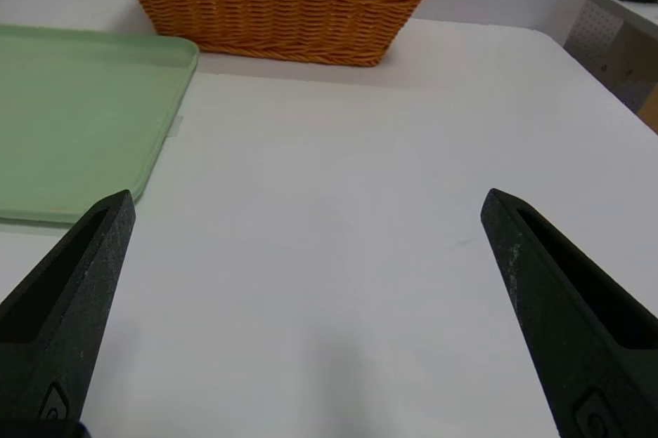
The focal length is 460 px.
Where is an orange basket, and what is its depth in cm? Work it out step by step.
Pixel: (299, 15)
Opposite edges: (149, 17), (409, 17)
Span in the image = 409 - 149 = 260 px
True span ≈ 24.2 cm
Depth = focal length * true span / span in the image = 460 * 24.2 / 260 = 42.8 cm
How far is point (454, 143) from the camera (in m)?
0.351
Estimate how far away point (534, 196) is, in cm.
30.7
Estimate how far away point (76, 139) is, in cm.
32.5
